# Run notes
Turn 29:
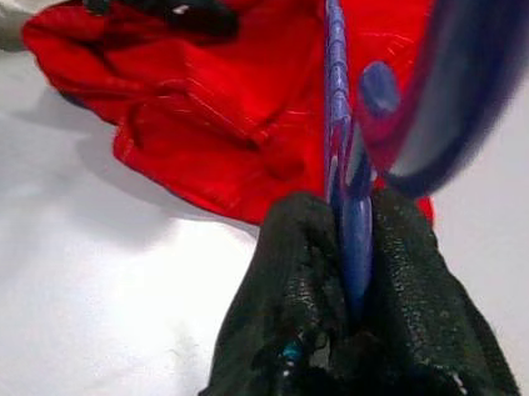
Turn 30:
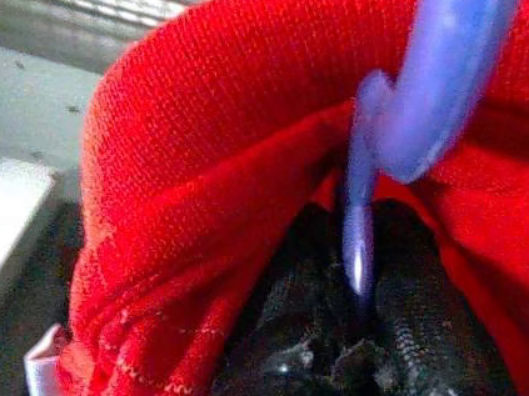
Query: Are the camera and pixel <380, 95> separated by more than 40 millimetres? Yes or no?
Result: yes
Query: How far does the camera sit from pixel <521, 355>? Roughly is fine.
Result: about 90 millimetres
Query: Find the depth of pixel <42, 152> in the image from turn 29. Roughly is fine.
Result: about 276 millimetres
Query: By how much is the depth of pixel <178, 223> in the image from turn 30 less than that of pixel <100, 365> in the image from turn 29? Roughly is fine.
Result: 128 millimetres
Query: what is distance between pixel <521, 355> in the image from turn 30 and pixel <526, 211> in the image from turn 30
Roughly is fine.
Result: about 29 millimetres
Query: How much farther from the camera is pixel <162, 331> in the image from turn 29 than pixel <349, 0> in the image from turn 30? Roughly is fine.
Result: 143 millimetres
